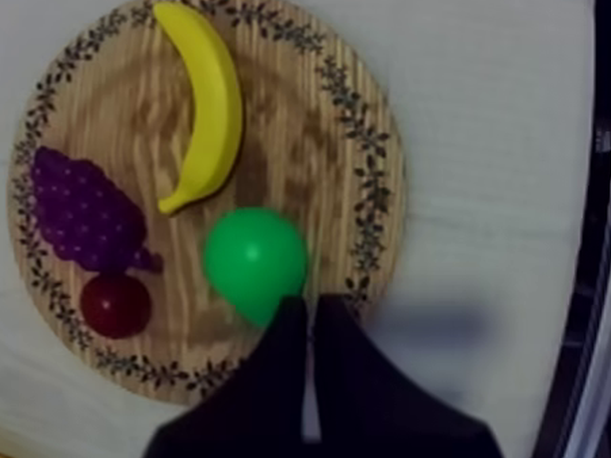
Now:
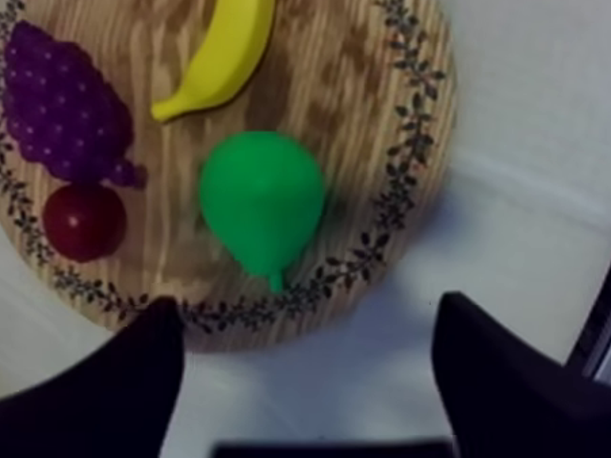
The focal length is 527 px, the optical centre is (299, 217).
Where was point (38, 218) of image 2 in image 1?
[76, 309]
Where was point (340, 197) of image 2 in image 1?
[323, 252]
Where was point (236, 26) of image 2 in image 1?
[214, 127]
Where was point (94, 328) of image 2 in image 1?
[136, 399]
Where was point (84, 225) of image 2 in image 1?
[116, 306]
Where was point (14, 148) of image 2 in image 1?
[48, 252]
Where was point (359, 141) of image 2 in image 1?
[330, 204]
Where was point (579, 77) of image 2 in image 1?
[507, 110]
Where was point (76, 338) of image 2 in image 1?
[121, 412]
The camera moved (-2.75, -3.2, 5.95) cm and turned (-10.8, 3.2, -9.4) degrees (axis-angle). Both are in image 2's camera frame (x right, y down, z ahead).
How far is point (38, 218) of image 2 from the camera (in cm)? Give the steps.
Same point in image 1: (76, 309)
Lens distortion: too large to triangulate
Depth: about 33.5 cm
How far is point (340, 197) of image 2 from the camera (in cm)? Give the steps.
Same point in image 1: (323, 252)
Lens distortion: small
Corrected for the turn = (323, 252) rotated by (10.8, -3.2, 9.4) degrees = (296, 154)
Disparity in x = 296 - 340 = -44 px
Pixels from centre = 296 - 299 = -3 px
Depth = (focal length * move right - pixels from centre * move ahead) / disparity = (527 * (-2.75) - (-3) * 5.95) / (-44) = (-1449.25 - (-17.85)) / (-44) = -1431.4 / (-44) = 32.5 cm
